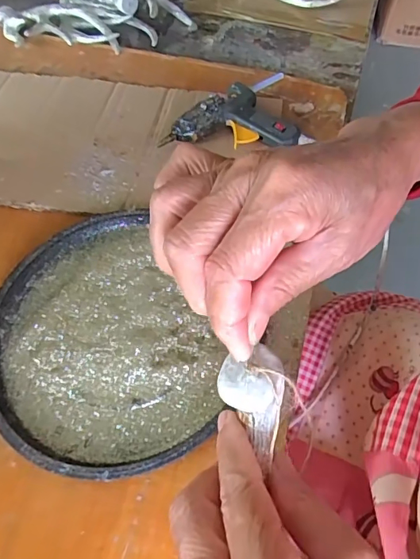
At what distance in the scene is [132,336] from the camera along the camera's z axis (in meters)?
0.396

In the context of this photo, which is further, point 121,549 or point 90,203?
point 90,203

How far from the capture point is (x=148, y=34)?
25.86 inches

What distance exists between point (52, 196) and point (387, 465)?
1.339ft

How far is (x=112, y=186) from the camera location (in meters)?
0.485

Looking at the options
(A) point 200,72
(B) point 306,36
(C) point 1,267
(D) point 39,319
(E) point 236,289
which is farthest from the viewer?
(B) point 306,36

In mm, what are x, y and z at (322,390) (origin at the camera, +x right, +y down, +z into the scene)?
(123, 117, 488)

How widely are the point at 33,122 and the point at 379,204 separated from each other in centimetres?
48.2

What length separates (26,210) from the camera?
1.588 ft

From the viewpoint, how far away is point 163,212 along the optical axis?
19.9 cm

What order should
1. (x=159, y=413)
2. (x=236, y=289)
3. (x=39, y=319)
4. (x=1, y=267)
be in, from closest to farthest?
1. (x=236, y=289)
2. (x=159, y=413)
3. (x=39, y=319)
4. (x=1, y=267)

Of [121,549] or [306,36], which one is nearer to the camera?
[121,549]

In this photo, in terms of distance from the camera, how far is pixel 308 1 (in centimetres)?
68.2

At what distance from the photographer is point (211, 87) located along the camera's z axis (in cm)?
56.2

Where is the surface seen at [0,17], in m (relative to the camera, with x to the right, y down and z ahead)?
(-0.304, -0.385, 0.647)

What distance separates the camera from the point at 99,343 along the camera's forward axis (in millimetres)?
397

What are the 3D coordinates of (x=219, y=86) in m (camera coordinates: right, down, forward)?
(0.013, -0.253, 0.560)

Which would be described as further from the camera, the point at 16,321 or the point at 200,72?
the point at 200,72

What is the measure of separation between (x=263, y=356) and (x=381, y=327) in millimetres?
311

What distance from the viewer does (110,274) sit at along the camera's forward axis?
0.432 metres

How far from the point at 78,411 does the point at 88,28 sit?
1.800 ft

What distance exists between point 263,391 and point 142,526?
0.193 metres

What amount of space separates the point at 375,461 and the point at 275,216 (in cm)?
30.2
